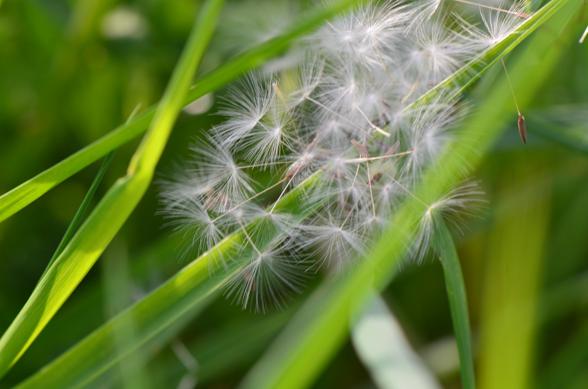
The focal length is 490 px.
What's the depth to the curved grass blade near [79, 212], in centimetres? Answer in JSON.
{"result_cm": 5.4}

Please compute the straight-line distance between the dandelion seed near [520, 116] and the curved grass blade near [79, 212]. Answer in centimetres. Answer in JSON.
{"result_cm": 5.2}

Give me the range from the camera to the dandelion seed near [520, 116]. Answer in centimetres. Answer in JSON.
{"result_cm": 5.9}

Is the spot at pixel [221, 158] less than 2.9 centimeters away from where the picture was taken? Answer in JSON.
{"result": false}

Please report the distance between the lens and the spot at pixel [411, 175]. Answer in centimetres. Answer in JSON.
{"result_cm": 6.4}

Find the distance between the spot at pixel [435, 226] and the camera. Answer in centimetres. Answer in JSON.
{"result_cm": 6.0}

